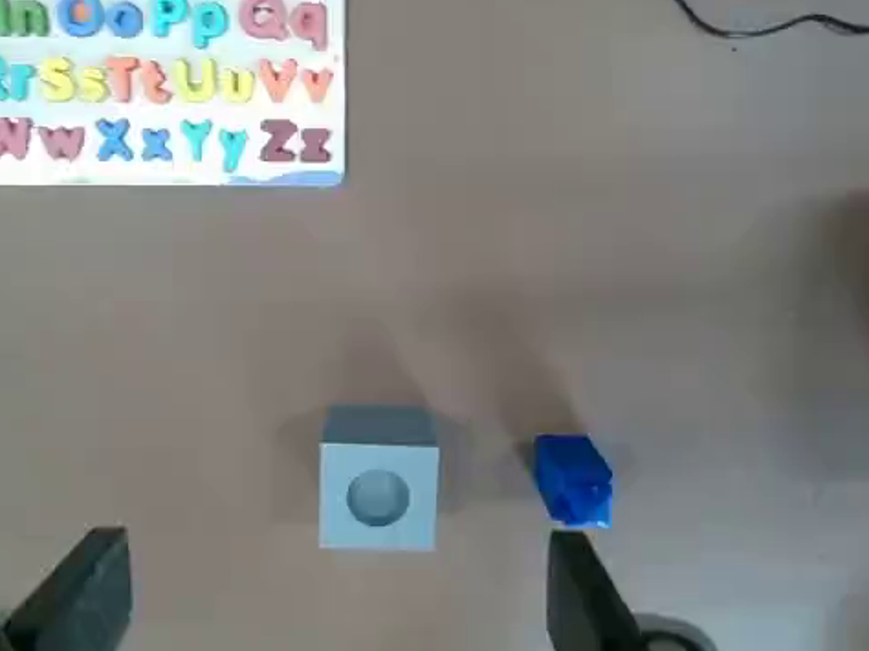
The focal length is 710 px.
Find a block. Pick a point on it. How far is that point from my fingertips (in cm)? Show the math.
Where the fingertips would meet: at (343, 541), depth: about 15.6 cm
Block: at (380, 452), depth: about 54.3 cm
Ahead = object depth - fingertip depth = 54.3 - 15.6 = 38.7 cm
Right of the fingertips: about 0.8 cm
Down from the fingertips: about 5.7 cm
Total distance = sqrt(ahead^2 + right^2 + down^2) = sqrt(38.7^2 + 0.8^2 + 5.7^2) = 39.1 cm
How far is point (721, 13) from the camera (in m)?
0.541
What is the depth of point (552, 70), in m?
0.550
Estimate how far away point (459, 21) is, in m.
0.541
